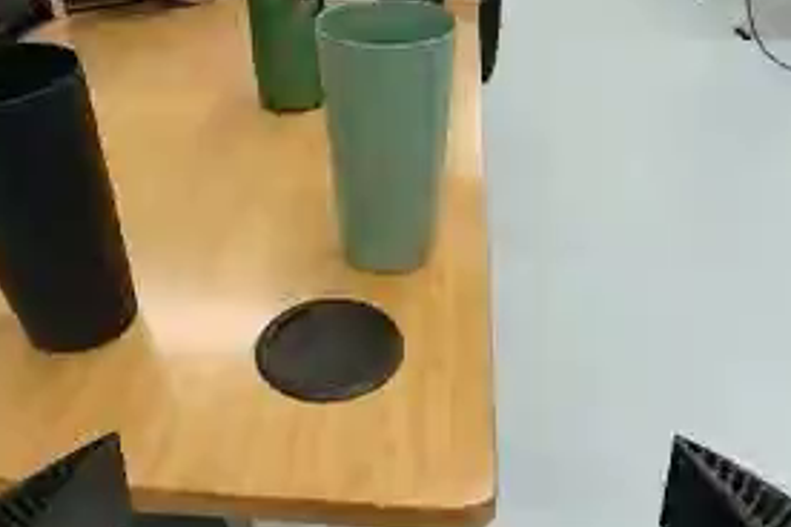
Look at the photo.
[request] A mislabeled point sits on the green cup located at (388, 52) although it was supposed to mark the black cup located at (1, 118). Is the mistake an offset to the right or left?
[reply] Right
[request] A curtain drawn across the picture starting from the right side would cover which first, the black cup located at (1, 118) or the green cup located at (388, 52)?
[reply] The green cup
